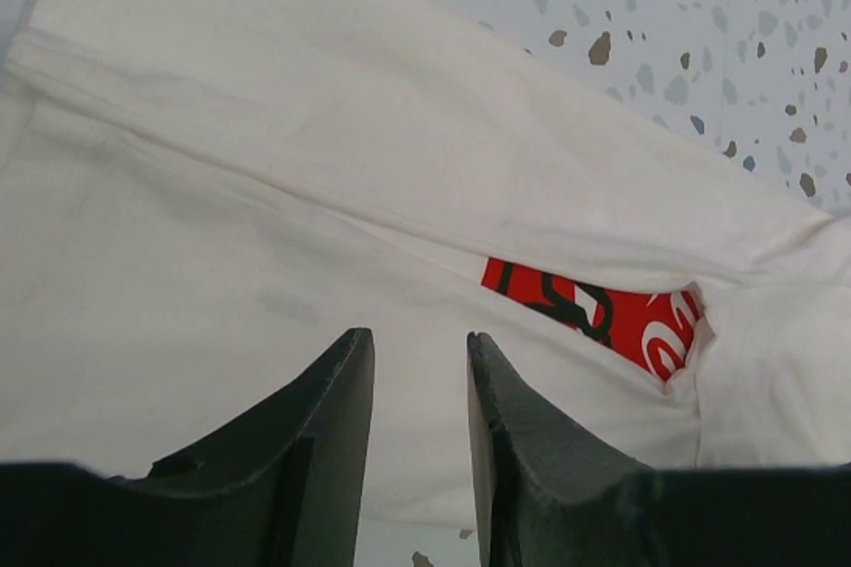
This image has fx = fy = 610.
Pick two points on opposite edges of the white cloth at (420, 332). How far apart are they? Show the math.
Physical size ≈ 25.1 cm
Endpoints: (396, 517), (463, 22)
Apparent size = sqrt((463 - 396)^2 + (517 - 22)^2) = 500 px
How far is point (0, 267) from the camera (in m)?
0.221
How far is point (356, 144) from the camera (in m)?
0.289
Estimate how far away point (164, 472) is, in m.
0.069
